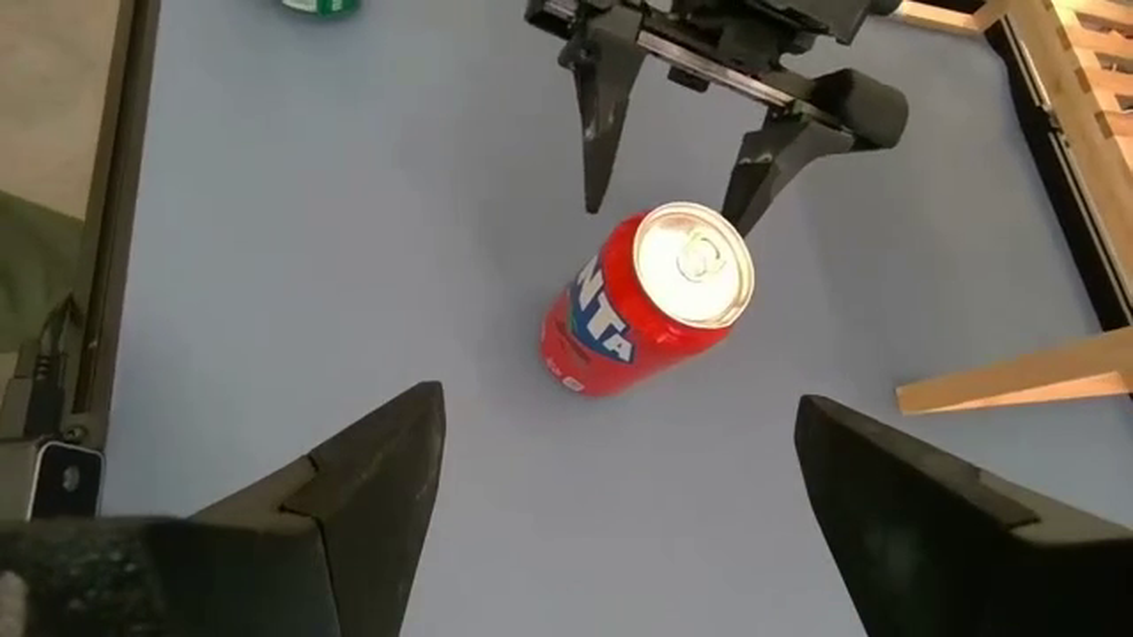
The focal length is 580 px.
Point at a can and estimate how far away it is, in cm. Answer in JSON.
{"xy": [650, 303], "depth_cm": 22.7}
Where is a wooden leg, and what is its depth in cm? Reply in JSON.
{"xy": [1080, 370], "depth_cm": 29.6}
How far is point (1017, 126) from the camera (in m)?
0.56
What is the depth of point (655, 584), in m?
0.31
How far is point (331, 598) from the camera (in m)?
0.06
